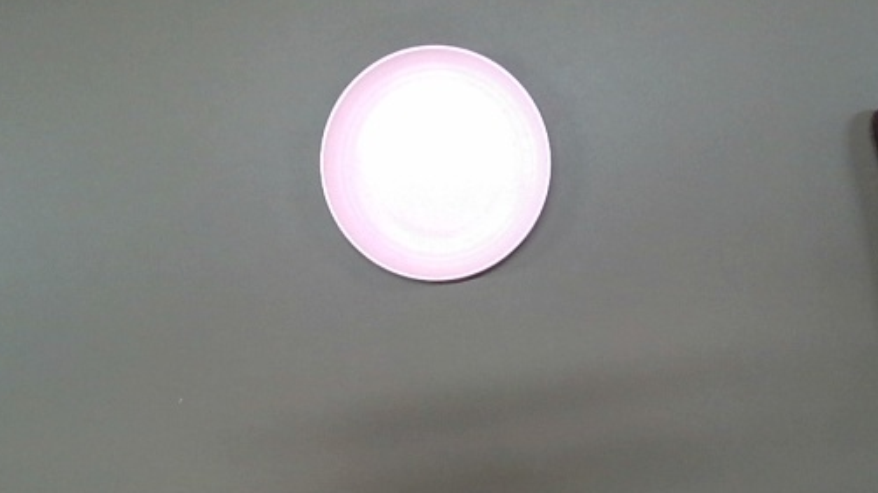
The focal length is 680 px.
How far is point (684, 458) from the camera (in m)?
0.632
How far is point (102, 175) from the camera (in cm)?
61.3
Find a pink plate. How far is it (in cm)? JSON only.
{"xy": [434, 152], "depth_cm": 59.2}
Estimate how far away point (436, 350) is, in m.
0.625
